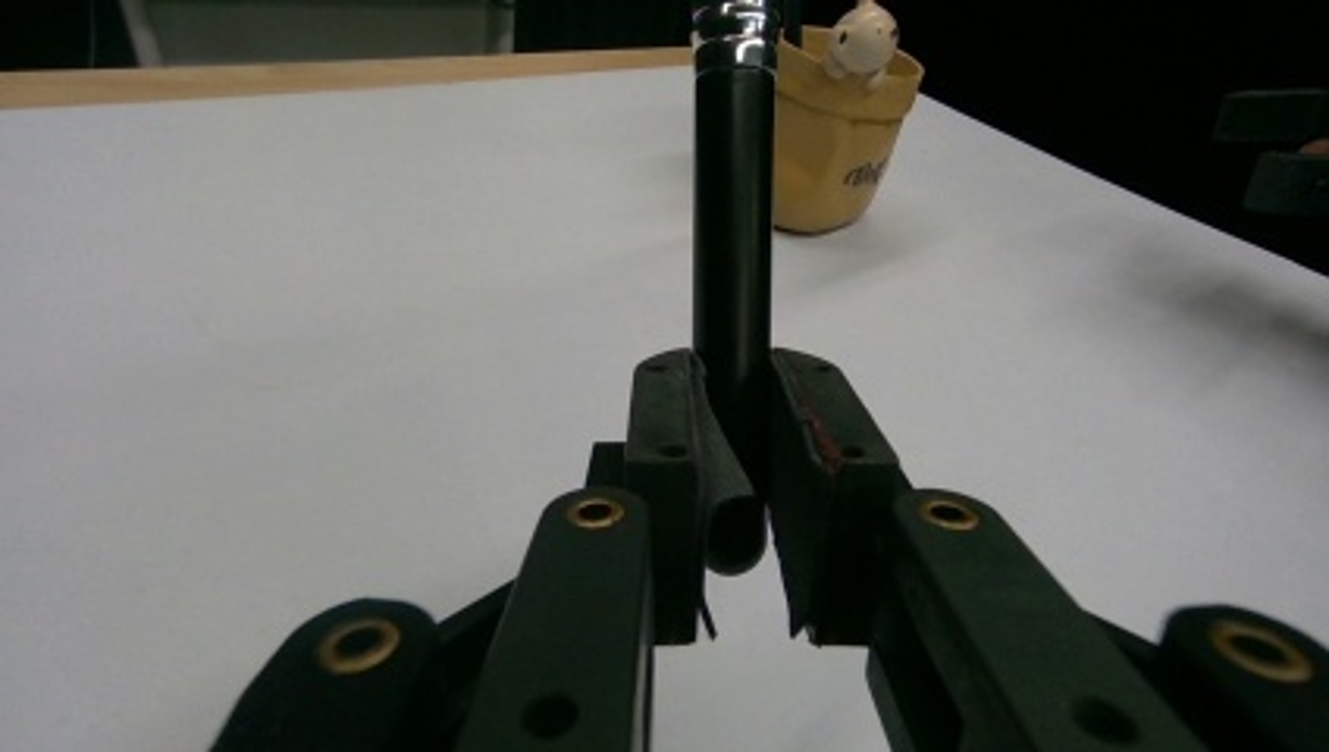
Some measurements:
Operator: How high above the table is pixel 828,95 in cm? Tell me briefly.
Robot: Its height is 6.8 centimetres.
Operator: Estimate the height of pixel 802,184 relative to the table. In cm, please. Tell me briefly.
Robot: Its height is 2.8 centimetres.
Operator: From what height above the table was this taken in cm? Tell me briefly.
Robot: The camera is at 15.3 centimetres.
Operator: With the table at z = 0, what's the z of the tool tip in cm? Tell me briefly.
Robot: The tips are 7.7 centimetres up.
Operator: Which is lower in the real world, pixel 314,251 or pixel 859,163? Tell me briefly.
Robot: Pixel 314,251 is lower.
